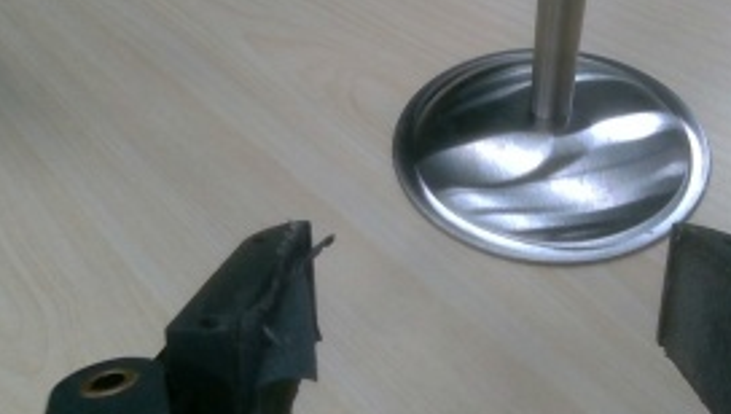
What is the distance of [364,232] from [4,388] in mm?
147

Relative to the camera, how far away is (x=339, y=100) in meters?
0.315

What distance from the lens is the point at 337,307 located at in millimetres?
232

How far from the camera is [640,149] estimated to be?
0.257 meters

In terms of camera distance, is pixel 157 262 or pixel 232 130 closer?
pixel 157 262

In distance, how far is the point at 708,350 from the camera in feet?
0.264

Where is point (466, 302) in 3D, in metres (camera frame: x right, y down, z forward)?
(0.040, 0.037, 0.225)

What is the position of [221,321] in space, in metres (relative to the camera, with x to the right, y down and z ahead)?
(-0.017, 0.013, 0.070)

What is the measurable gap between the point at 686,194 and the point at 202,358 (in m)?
0.232

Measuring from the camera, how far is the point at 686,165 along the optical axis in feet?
0.811

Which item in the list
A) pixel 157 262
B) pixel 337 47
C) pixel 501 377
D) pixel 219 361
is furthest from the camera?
pixel 337 47

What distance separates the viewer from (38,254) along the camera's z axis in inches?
10.76

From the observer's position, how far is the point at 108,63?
1.194 ft

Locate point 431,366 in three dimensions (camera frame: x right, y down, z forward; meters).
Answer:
(0.024, 0.058, 0.210)

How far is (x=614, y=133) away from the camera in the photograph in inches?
10.42

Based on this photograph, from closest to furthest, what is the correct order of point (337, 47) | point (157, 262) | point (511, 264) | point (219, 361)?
point (219, 361), point (511, 264), point (157, 262), point (337, 47)

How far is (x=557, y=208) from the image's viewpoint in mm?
242

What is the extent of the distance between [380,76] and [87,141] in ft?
0.509

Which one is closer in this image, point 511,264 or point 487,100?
point 511,264

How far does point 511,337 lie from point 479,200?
0.064 m

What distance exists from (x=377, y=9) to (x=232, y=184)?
15.6 cm

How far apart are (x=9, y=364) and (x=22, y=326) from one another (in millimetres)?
16

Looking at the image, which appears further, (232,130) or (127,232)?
(232,130)
